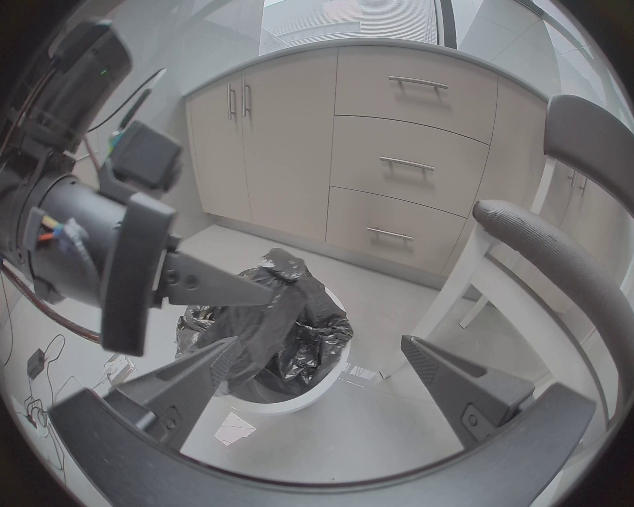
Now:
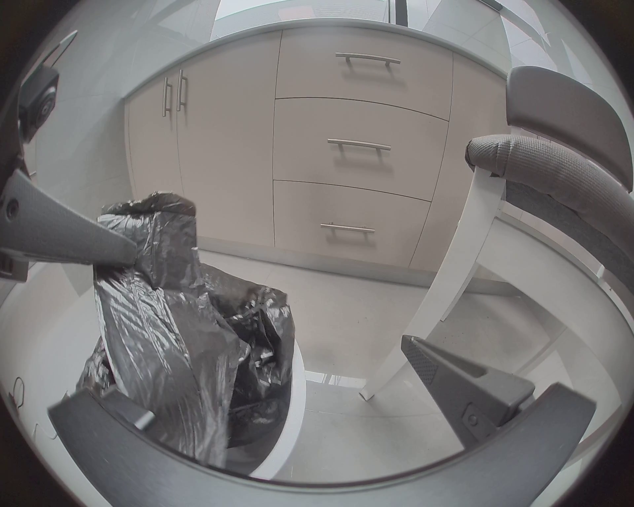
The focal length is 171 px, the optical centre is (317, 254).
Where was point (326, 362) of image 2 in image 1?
[357, 343]
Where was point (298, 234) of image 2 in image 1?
[346, 234]
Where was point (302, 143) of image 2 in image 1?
[356, 157]
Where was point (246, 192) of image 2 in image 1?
[305, 194]
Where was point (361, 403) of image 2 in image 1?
[378, 380]
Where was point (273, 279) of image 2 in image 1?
[320, 269]
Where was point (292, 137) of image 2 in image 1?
[348, 151]
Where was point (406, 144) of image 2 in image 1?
[448, 165]
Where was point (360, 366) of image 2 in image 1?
[383, 351]
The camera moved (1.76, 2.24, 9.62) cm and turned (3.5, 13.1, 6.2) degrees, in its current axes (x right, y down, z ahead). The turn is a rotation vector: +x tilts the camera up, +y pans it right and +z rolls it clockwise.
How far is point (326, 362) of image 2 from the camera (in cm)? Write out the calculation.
Match in image 1: (357, 343)
Lens distortion: too large to triangulate
Depth by eye ≈ 36.1 cm
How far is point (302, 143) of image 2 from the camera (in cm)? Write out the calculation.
Match in image 1: (356, 157)
Lens distortion: too large to triangulate
Depth by eye ≈ 39.5 cm
